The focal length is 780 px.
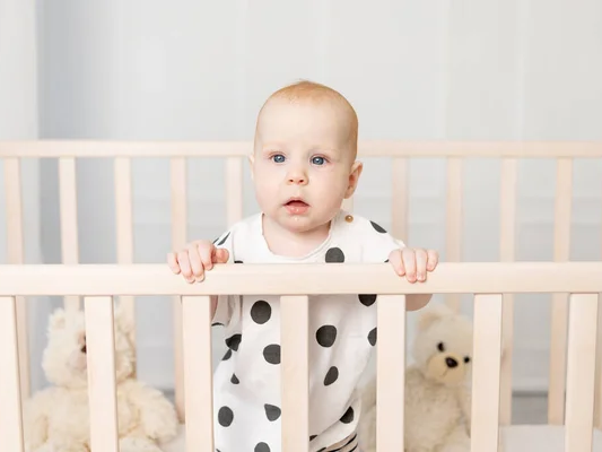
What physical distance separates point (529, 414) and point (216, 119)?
3.76ft

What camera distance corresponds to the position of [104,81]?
201 centimetres

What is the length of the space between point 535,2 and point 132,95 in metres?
1.07

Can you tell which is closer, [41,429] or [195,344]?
[195,344]

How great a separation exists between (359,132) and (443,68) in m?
0.28

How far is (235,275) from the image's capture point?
81cm

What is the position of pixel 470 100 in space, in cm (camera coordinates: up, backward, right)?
(33, -205, 44)

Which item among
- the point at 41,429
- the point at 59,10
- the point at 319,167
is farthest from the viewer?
the point at 59,10

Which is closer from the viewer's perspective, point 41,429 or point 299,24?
point 41,429

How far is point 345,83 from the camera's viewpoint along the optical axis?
2.01m

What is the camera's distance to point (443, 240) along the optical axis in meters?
2.11

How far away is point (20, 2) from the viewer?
1699 millimetres

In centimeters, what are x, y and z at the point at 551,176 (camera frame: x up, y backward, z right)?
(13, -213, 68)

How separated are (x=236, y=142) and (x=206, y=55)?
24.9 inches

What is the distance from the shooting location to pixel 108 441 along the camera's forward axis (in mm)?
834

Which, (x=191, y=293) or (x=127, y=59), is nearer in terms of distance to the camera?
(x=191, y=293)

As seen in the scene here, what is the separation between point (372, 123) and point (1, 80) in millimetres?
910

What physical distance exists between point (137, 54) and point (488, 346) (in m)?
1.44

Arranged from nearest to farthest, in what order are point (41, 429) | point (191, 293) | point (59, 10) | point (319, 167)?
point (191, 293)
point (319, 167)
point (41, 429)
point (59, 10)

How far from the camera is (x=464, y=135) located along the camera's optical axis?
206cm

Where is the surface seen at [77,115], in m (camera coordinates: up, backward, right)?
(0.28, -2.00, -0.58)

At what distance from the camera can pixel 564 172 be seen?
1.50 metres

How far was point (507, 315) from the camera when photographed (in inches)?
58.3
